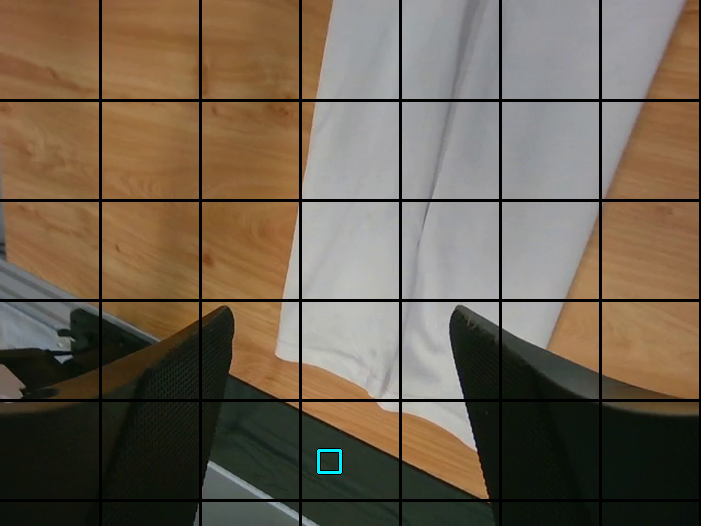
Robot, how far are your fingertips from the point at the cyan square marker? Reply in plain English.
My estimate: 0.31 m.
